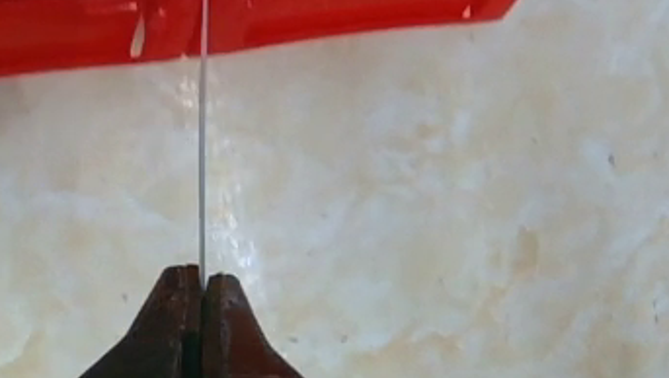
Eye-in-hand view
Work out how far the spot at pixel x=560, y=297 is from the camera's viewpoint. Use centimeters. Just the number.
38.9
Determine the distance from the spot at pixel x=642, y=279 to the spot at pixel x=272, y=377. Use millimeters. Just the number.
349
